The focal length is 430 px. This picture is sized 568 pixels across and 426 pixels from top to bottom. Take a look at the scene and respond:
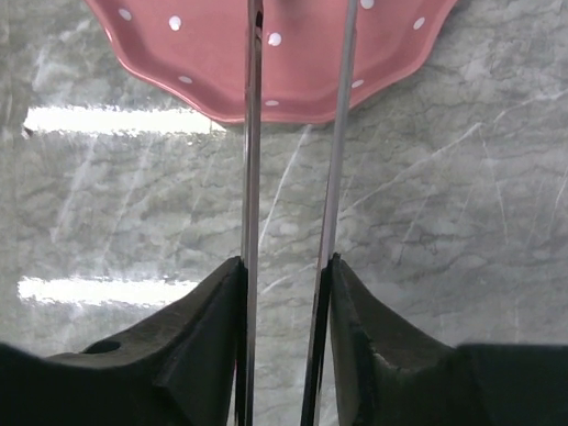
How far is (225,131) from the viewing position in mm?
235

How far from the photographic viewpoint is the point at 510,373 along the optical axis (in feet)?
0.104

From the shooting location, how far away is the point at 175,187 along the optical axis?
238 mm

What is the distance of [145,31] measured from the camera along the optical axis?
0.728 feet

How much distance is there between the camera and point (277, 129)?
0.234 m

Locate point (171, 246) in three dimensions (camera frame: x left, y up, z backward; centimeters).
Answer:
(6.2, -1.8, -24.1)

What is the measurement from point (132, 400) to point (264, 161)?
0.191 meters

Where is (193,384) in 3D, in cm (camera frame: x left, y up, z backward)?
(1.5, -2.9, -7.4)

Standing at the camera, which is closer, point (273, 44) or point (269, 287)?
point (273, 44)

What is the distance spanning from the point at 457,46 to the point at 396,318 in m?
0.189

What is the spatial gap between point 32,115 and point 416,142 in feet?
0.685

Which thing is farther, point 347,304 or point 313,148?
point 313,148

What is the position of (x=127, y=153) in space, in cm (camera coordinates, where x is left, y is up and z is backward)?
(8.5, 3.2, -23.7)

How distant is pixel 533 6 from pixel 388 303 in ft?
0.586

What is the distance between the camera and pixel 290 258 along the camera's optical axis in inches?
9.44

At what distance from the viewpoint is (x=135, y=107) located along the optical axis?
235mm

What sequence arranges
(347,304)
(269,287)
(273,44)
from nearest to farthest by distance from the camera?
(347,304), (273,44), (269,287)

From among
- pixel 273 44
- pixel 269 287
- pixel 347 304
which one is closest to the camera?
pixel 347 304

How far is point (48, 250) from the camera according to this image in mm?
243

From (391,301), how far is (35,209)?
8.02 inches

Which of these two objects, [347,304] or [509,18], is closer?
[347,304]

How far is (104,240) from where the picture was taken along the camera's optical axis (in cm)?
24.2

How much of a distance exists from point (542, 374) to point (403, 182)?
8.27 inches
